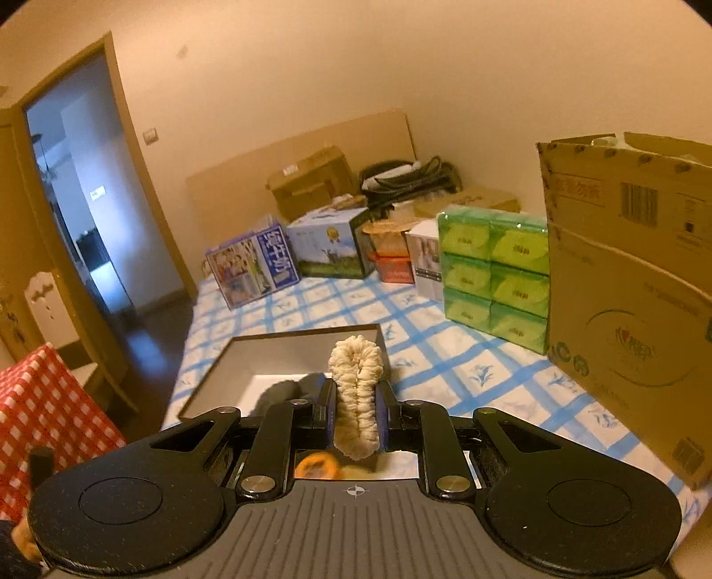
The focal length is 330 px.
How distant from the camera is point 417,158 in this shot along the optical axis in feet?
6.174

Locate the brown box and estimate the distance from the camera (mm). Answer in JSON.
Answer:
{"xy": [285, 352], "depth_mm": 695}

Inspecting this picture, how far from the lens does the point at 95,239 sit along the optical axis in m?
2.471

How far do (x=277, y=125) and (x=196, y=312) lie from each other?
1145 mm

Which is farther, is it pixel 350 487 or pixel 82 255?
pixel 82 255

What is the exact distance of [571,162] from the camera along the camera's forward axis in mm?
337

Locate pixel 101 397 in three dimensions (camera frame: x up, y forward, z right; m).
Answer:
(-0.519, 1.442, -1.458)

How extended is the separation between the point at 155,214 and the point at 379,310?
156.6 cm

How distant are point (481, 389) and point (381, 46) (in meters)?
1.985

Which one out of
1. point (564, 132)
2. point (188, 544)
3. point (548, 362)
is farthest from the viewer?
point (564, 132)

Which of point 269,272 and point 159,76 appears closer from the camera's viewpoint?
point 269,272

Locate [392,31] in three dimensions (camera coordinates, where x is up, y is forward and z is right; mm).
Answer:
(1529, 1363, 204)

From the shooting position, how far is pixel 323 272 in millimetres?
1139

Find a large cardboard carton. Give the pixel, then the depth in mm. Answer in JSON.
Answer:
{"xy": [632, 285], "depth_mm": 306}

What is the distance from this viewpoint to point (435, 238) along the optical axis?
734mm

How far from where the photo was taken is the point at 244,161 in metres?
1.625

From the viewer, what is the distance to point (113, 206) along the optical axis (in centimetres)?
237.8

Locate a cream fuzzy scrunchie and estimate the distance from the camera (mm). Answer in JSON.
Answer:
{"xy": [356, 397], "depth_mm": 140}

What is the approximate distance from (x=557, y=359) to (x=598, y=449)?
202 mm

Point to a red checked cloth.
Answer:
(40,410)

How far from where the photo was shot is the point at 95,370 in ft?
3.993
